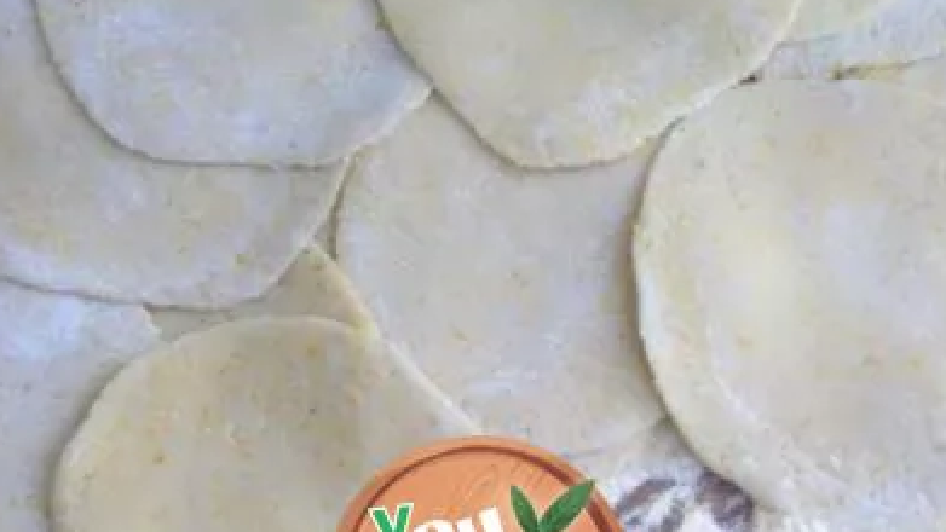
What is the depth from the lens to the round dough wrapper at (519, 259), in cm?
37.8
